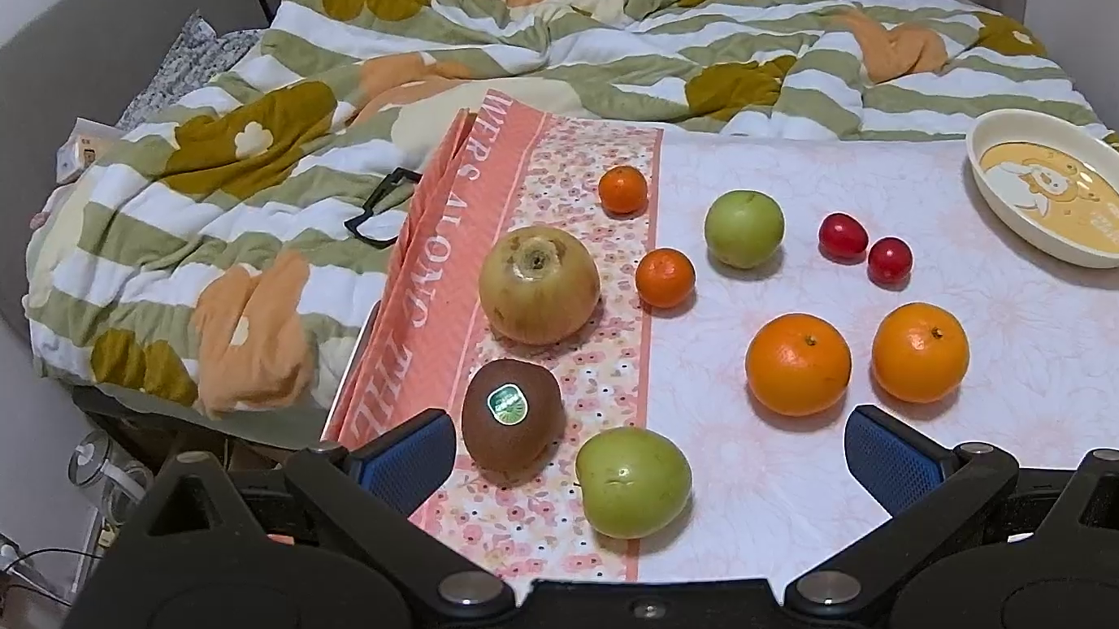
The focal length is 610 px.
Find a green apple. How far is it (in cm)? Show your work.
Position in the image: (634, 477)
Opposite edges: (581, 492), (690, 470)
Size in pixels = sqrt((690 - 581)^2 + (492 - 470)^2) = 111 px
Actual size: about 5.1 cm
Distance from the camera = focal length * actual size / size in pixels = 610 * 5.1 / 111 = 28.0 cm
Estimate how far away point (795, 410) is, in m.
0.31
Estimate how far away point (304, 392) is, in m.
0.64
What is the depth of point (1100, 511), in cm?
7.6
